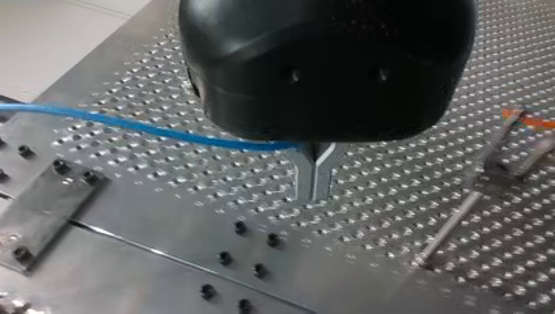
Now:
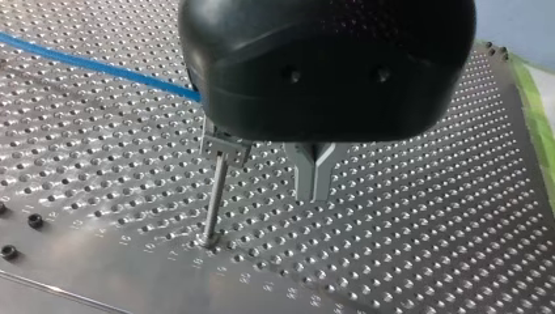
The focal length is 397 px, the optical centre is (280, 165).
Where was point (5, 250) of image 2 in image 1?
[257, 268]
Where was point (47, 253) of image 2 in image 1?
[292, 271]
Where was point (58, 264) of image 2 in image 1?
[304, 283]
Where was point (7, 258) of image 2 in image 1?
[261, 276]
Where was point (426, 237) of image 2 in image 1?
out of view
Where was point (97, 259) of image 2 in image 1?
[335, 278]
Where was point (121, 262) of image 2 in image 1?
[356, 281]
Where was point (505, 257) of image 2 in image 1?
out of view
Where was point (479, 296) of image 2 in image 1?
out of view
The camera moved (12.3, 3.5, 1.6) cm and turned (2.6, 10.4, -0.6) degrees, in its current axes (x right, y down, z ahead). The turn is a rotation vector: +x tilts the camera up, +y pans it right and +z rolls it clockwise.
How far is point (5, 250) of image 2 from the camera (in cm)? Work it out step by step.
Match in image 1: (257, 268)
Lens distortion: small
With the camera's turn undone = (257, 268) rotated by (-2.6, -10.4, 0.6) degrees = (181, 290)
Shift in x = 181 − 5 = 176 px
Pixels from centre = 181 − 280 = -99 px
Depth = (focal length × move right − pixels from centre × move ahead) / shift = (397 × 12.3 − (-99) × 1.6) / 176 = (4883.1 − (-158.4)) / 176 = 5041.5 / 176 = 28.6 cm
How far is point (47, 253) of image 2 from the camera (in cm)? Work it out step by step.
Match in image 1: (292, 271)
Lens distortion: small
With the camera's turn undone = (292, 271) rotated by (-2.6, -10.4, 0.6) degrees = (218, 292)
Shift in x = 218 − 47 = 171 px
Pixels from centre = 218 − 280 = -62 px
Depth = (focal length × move right − pixels from centre × move ahead) / shift = (397 × 12.3 − (-62) × 1.6) / 171 = (4883.1 − (-99.2)) / 171 = 4982.3 / 171 = 29.1 cm
